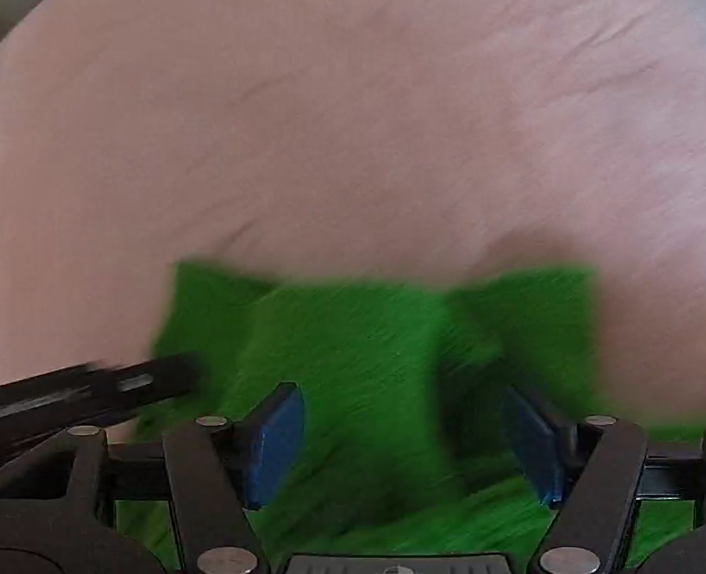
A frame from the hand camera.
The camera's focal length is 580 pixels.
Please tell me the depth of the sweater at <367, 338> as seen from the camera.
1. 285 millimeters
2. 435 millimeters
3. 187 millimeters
3.

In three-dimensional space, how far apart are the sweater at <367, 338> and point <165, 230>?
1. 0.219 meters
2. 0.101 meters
1.

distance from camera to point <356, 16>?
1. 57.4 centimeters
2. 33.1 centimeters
2.

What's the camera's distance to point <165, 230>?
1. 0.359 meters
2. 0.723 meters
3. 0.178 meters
1.

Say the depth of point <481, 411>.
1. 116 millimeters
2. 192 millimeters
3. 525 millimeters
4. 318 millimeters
2.

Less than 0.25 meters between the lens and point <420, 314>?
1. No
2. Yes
2.

